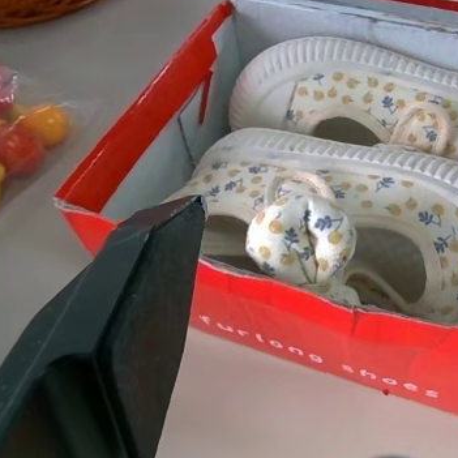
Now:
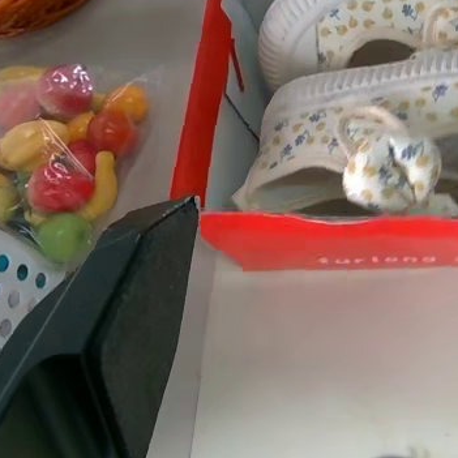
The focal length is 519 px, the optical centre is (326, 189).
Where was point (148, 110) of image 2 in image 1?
[66, 137]
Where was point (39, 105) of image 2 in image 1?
out of view
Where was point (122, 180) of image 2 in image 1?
[6, 200]
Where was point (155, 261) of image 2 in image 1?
on the gripper
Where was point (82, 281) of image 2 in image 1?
on the gripper
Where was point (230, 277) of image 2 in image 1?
hidden
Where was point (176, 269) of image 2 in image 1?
on the gripper
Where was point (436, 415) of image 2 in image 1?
out of view
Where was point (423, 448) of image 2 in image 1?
out of view
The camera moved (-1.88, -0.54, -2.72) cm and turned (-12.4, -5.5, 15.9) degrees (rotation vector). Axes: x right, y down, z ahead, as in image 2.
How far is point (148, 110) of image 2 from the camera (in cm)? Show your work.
In image 1: (66, 137)
Lens distortion: small
Without the rotation = (66, 137) rotated by (12.4, 5.5, -15.9) degrees = (99, 93)
Parallax in x = 99 − 148 = -49 px
Pixels from centre = 99 − 326 = -227 px
Depth = (focal length × move right − pixels from centre × move ahead) ÷ parallax = (519 × (-1.88) − (-227) × (-2.72)) ÷ (-49) = (-975.72 − 617.44) ÷ (-49) = -1593.16 ÷ (-49) = 32.5 cm
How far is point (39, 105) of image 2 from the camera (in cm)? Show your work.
In image 1: out of view, so can't triangulate
Depth ≈ 29.5 cm
